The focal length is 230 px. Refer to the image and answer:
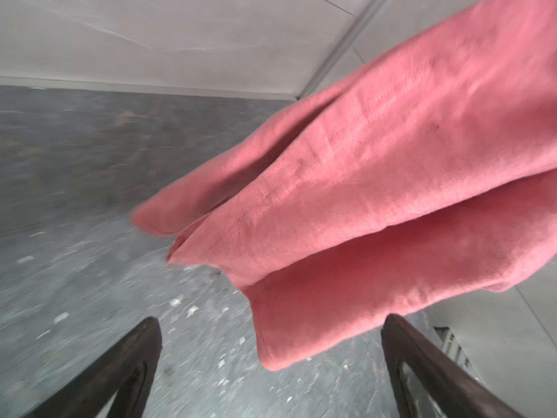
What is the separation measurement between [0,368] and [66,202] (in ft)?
0.525

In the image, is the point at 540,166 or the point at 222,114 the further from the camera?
the point at 222,114

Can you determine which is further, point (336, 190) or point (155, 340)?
point (336, 190)

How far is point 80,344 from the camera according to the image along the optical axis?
0.243 metres

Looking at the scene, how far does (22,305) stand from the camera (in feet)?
0.758

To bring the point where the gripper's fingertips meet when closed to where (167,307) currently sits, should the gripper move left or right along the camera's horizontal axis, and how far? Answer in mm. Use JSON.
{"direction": "left", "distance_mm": 139}

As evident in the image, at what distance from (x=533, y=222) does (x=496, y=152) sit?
1.76 inches

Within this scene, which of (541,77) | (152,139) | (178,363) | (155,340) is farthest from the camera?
(152,139)

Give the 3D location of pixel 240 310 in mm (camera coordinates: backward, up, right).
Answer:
(-348, -139, -57)

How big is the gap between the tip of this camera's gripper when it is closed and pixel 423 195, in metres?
0.114

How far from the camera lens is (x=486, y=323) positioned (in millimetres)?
573

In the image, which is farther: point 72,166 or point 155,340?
point 72,166

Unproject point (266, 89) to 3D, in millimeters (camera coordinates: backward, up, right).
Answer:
(-643, 313, -34)

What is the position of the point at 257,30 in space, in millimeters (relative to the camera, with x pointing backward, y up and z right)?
(-473, 347, -44)

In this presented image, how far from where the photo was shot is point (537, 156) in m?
0.129

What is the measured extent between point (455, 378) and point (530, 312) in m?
0.684

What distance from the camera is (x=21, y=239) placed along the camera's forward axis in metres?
0.249

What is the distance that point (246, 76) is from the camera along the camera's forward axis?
56.4cm

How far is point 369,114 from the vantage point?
13.4 cm

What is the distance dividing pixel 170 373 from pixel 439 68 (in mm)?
361

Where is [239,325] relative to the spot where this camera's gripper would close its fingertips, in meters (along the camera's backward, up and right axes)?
(-0.243, -0.107, -0.053)

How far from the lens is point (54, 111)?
0.318 meters

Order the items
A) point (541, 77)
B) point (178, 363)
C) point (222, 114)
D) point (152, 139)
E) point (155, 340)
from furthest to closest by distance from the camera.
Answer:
1. point (222, 114)
2. point (152, 139)
3. point (178, 363)
4. point (541, 77)
5. point (155, 340)

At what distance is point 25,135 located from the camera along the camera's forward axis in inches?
11.34

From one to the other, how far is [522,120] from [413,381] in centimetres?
14.5

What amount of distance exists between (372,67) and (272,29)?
18.35 inches

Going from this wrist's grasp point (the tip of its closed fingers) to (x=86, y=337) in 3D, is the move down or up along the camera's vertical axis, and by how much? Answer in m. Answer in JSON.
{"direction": "down", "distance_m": 0.079}
